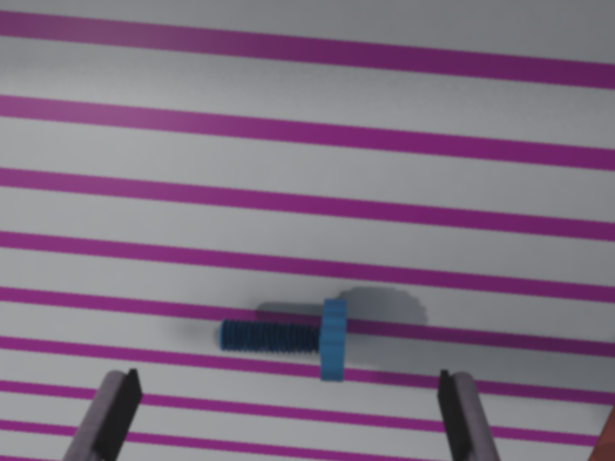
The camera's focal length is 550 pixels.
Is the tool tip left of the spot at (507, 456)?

Yes

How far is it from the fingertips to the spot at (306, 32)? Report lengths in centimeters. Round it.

~9 centimeters

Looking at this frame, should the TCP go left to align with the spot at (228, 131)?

Yes

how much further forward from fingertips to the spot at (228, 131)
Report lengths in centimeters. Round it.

~2 centimeters

